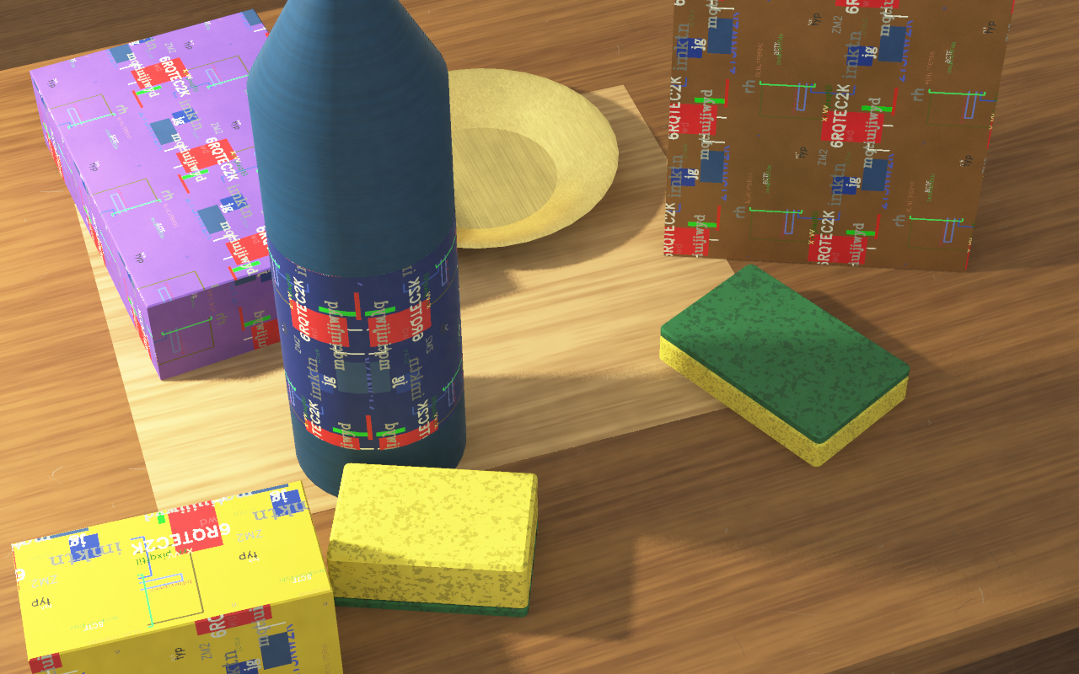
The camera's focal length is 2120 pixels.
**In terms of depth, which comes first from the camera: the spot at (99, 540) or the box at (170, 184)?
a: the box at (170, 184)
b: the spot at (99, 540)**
b: the spot at (99, 540)

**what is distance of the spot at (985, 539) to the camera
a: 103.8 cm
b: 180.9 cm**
a: 103.8 cm

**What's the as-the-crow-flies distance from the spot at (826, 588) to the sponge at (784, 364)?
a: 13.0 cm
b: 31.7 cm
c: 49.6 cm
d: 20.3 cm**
a: 13.0 cm

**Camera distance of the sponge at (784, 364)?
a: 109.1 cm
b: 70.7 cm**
a: 109.1 cm

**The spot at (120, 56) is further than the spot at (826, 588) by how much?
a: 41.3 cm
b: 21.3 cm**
b: 21.3 cm

